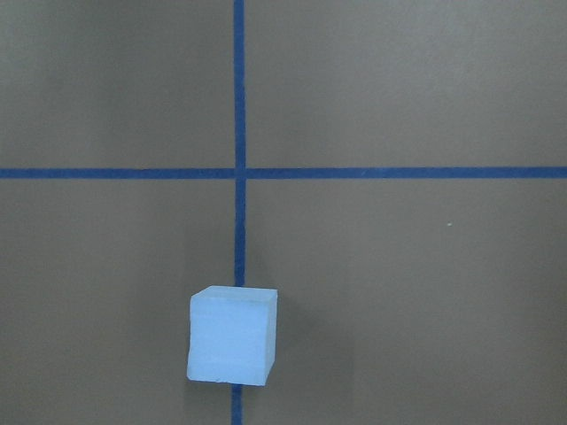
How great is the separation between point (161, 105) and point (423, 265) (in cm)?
27.3

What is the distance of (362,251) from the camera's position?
35.2 cm

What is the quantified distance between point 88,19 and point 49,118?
101mm

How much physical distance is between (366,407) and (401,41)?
316mm

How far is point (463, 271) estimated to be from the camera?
34.3cm

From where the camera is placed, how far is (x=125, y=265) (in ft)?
1.22

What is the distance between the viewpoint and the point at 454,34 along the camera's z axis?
1.153 ft

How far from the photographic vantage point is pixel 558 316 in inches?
13.14

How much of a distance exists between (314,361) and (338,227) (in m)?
0.12

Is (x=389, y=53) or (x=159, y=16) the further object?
(x=159, y=16)

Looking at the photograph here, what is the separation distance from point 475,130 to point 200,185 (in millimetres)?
243

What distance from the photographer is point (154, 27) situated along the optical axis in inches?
14.93

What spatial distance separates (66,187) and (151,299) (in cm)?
13.3

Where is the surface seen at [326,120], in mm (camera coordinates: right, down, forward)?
(38, -79, 359)

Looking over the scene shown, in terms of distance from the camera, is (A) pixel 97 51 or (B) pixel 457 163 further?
(A) pixel 97 51

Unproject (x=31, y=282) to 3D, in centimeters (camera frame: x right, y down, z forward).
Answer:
(-23.5, 6.7, 38.0)

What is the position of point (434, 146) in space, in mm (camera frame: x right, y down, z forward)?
(129, -55, 350)

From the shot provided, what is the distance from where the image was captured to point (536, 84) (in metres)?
0.34

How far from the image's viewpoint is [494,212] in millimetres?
343

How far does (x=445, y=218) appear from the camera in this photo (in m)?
0.35

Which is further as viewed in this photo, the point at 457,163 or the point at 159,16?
the point at 159,16
